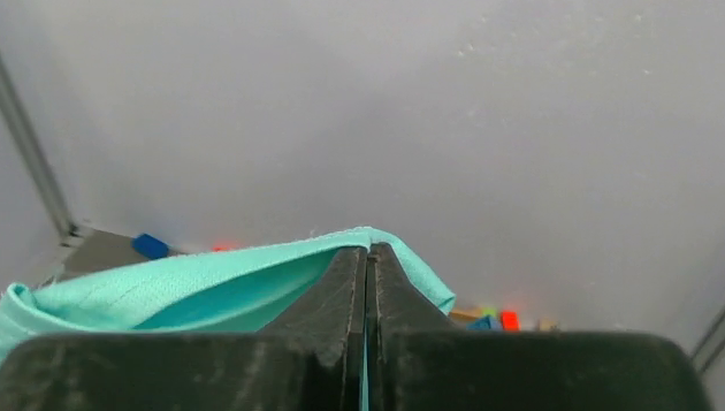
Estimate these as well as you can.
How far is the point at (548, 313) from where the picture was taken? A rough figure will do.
About 83 cm.
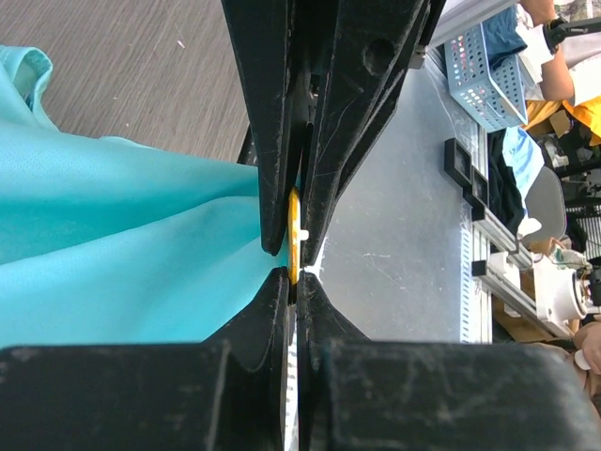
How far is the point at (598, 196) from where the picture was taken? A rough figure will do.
About 296 cm.
